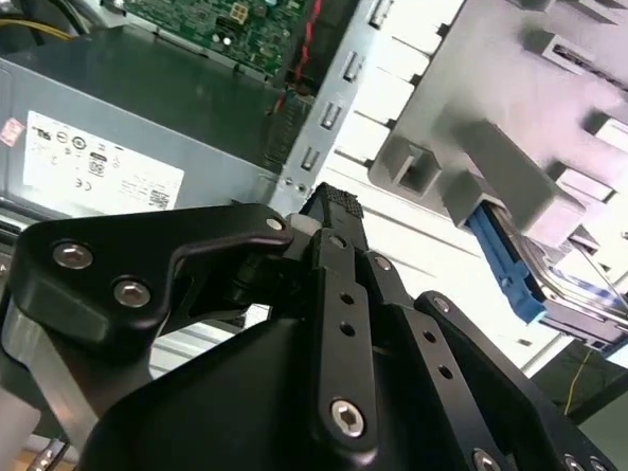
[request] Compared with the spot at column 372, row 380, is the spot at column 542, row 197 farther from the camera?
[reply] yes
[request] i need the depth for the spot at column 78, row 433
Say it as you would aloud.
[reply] six centimetres
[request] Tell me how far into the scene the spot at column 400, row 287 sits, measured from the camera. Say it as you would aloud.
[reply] twelve centimetres
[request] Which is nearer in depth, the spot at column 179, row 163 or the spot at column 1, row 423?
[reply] the spot at column 179, row 163
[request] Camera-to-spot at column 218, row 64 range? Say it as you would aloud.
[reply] thirty-three centimetres
